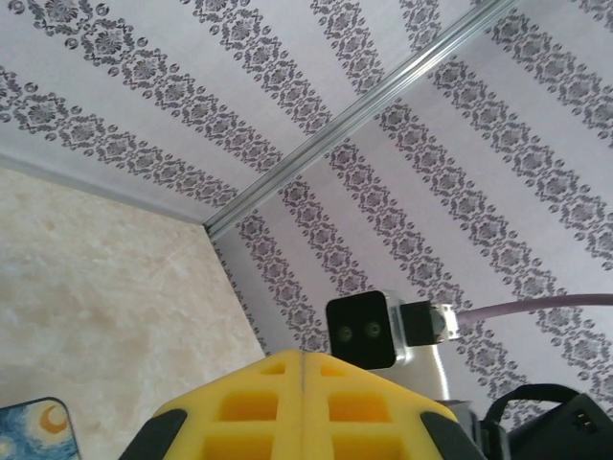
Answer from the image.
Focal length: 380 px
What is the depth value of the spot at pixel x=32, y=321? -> Maybe 15.2 inches.
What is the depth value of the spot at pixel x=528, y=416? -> Maybe 23.3 inches.
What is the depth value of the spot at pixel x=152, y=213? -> Maybe 27.9 inches.
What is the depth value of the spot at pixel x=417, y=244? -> Maybe 28.9 inches.
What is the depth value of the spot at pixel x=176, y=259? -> Maybe 26.8 inches.
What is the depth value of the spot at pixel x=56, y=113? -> Maybe 19.7 inches.
